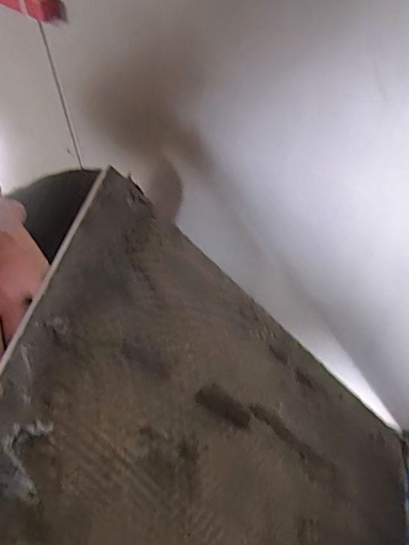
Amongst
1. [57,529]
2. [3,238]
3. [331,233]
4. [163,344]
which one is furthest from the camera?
[331,233]

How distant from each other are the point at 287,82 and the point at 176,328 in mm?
220

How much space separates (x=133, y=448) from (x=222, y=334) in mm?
140

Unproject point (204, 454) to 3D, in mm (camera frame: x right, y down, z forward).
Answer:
(0, 145, 377)

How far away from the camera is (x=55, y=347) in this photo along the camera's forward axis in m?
0.300

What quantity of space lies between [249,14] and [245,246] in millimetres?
256

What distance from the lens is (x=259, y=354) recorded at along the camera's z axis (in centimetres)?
46.5

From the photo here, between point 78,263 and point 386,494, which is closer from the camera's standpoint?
point 78,263

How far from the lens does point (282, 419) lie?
0.467m

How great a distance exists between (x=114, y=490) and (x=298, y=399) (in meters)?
0.247

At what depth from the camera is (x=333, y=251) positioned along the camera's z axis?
494mm

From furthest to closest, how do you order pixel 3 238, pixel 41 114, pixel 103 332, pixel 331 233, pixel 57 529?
pixel 41 114, pixel 331 233, pixel 103 332, pixel 3 238, pixel 57 529

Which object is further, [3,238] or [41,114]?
[41,114]

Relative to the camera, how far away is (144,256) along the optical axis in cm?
38.2

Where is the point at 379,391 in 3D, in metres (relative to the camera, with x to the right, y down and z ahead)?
(0.228, 0.156, 0.620)

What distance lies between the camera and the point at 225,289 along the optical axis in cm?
45.7

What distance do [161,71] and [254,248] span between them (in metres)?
0.217

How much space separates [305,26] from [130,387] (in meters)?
0.285

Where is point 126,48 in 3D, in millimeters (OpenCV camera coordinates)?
(-71, -204, 425)

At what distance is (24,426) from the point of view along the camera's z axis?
10.46 inches

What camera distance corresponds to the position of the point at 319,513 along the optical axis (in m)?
0.471

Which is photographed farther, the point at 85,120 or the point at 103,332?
the point at 85,120

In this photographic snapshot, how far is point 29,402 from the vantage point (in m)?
0.274
